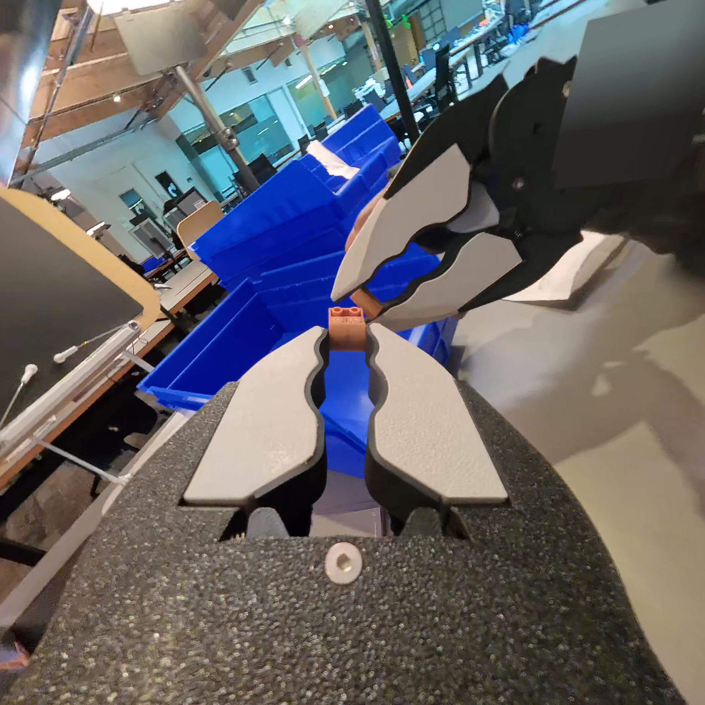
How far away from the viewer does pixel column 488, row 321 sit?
Depth: 35.3 centimetres.
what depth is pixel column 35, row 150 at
Roughly 485.8 centimetres from the viewpoint.
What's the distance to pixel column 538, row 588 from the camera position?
4.7 centimetres from the camera.
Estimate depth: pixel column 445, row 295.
16.4 centimetres, roughly.
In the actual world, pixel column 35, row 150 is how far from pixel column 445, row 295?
764.0 centimetres
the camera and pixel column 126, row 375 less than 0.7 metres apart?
no
